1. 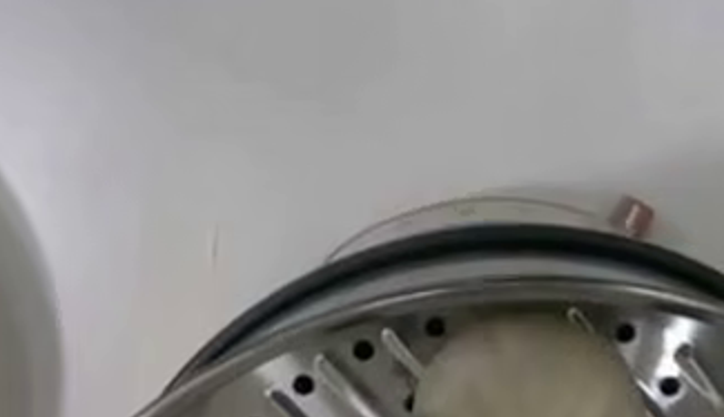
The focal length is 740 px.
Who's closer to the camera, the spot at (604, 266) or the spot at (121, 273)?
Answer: The spot at (604, 266).
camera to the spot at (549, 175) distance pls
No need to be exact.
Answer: 37 cm.
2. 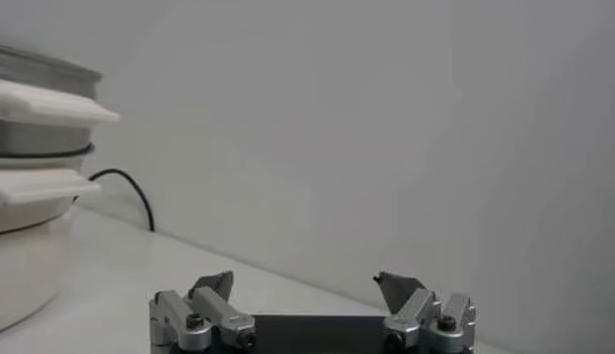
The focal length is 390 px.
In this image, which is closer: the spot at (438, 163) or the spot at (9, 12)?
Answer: The spot at (438, 163).
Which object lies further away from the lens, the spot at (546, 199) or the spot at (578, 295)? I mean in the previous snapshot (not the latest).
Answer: The spot at (546, 199).
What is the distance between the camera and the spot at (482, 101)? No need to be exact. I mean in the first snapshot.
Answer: 38 cm.
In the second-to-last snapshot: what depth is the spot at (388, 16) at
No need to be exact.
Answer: 38 cm.
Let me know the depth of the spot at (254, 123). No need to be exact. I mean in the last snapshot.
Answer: 56 cm.
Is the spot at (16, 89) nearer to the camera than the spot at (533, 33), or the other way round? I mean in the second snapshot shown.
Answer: The spot at (16, 89).
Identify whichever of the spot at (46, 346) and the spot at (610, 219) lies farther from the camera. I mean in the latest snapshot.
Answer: The spot at (610, 219).
